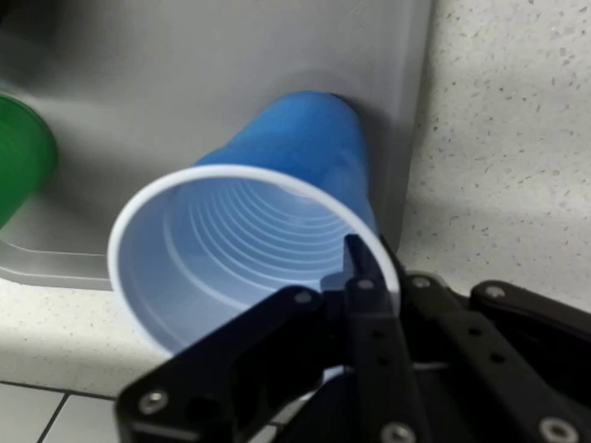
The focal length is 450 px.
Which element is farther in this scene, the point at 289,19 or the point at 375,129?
the point at 375,129

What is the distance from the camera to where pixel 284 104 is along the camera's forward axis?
21.1 cm

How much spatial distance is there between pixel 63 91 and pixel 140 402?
21.6 centimetres

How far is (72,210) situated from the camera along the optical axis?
294 millimetres

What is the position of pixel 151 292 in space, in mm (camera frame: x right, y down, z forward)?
(-53, 26, 163)

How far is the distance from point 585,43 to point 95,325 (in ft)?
1.224

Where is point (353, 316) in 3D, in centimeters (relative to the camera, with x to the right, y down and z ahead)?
(1.3, 2.2, 10.3)

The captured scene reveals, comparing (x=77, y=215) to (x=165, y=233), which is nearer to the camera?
(x=165, y=233)

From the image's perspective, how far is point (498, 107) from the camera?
0.748 feet

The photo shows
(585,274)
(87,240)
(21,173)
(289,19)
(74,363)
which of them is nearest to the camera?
(289,19)

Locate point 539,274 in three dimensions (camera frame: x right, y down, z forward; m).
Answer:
(0.152, 0.033, 0.285)

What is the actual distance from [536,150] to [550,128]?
13mm

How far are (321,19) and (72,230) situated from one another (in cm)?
21.5

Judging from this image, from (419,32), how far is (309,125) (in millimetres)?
72

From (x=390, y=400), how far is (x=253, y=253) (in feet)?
0.433

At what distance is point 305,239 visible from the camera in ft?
0.716

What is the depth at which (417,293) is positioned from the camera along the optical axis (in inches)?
4.82

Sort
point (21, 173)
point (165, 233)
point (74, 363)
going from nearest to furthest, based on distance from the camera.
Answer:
point (165, 233)
point (21, 173)
point (74, 363)

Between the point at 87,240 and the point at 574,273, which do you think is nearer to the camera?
the point at 574,273

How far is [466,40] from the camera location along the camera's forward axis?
8.31 inches

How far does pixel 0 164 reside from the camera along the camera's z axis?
0.218 meters

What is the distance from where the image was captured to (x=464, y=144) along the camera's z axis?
241mm

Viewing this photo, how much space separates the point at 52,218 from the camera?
300mm
